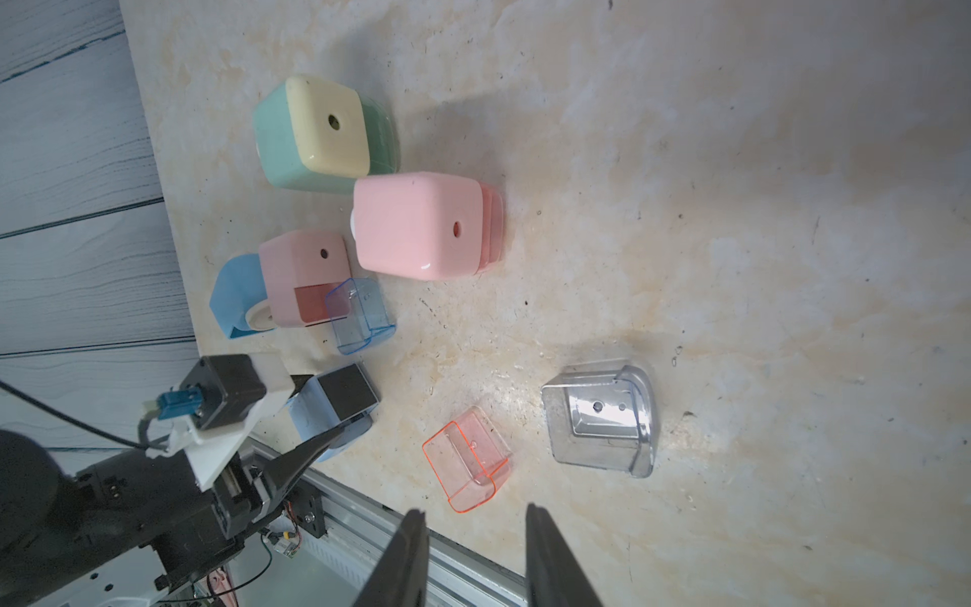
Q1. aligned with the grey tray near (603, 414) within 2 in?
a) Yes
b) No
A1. b) No

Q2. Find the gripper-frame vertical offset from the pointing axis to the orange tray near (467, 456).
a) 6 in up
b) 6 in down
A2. b) 6 in down

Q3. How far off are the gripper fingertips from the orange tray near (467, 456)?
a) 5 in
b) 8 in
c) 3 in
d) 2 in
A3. b) 8 in

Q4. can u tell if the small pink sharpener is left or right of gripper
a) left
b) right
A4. a) left

